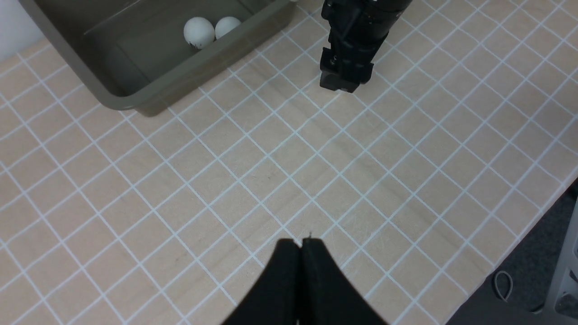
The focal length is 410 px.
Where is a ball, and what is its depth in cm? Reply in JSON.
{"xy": [199, 30], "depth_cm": 52.2}
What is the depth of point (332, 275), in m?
0.093
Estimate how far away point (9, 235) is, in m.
0.458
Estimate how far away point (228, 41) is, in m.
0.455
